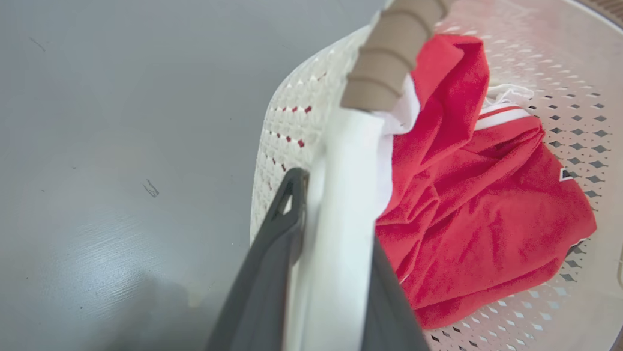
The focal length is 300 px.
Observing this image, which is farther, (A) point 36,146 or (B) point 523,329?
(B) point 523,329

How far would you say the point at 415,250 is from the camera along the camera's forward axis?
0.619 feet

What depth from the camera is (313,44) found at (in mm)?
210

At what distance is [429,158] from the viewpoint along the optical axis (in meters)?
0.17

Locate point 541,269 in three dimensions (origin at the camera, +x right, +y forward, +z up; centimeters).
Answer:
(16.9, 21.8, -6.9)

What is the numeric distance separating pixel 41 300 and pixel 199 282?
0.10 m

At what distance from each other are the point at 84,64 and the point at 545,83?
0.956 feet

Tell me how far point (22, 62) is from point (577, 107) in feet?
1.16

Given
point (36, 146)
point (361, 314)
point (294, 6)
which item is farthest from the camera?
point (294, 6)

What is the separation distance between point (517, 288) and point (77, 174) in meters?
0.31

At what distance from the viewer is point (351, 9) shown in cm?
21.7

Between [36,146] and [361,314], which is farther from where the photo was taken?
[36,146]

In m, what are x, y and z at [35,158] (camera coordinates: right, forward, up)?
(-0.157, 0.158, 0.009)

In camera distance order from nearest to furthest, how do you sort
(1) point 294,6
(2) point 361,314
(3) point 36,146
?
(2) point 361,314 → (3) point 36,146 → (1) point 294,6

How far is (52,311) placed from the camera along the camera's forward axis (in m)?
0.18

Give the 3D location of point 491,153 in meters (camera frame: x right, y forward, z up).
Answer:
(0.137, 0.225, 0.017)

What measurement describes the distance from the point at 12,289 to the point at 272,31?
0.23 m

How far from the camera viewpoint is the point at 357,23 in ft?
0.73

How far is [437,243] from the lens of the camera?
210 mm

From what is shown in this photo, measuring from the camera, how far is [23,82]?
0.15 metres

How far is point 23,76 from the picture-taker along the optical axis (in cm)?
14.8

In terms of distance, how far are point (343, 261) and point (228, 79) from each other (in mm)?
165

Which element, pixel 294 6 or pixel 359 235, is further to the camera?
pixel 294 6
